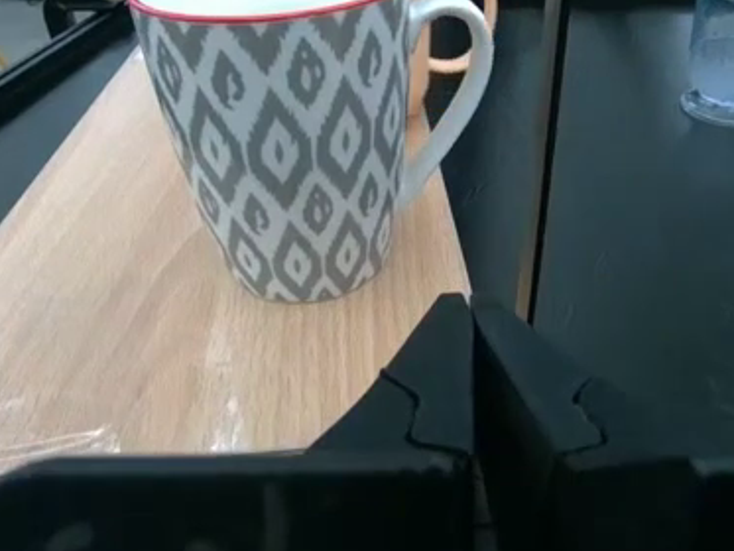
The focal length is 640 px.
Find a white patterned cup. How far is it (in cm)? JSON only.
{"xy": [280, 30], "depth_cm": 16.6}
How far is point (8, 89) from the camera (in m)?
0.51
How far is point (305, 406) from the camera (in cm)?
19.4
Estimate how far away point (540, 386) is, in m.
0.07
